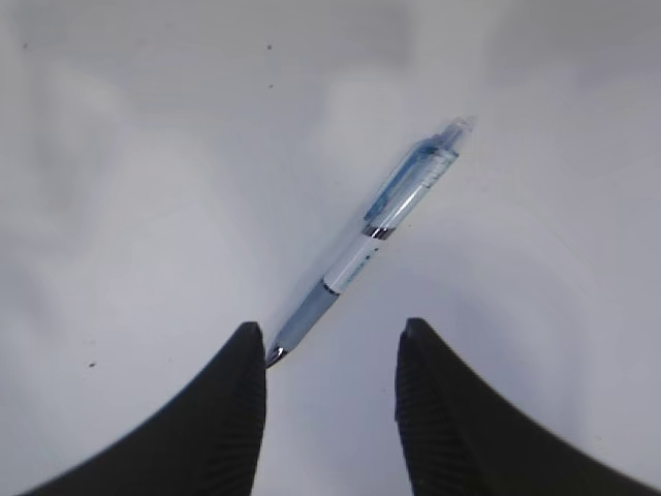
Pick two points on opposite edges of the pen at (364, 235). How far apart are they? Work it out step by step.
Physical span: about 13.9 cm
Opposite edges: (275, 340), (464, 119)
Apparent span = sqrt((464 - 275)^2 + (340 - 119)^2) = 291 px
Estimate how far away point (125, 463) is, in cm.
6.6
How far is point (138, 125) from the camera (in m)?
0.230
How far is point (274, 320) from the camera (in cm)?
25.7
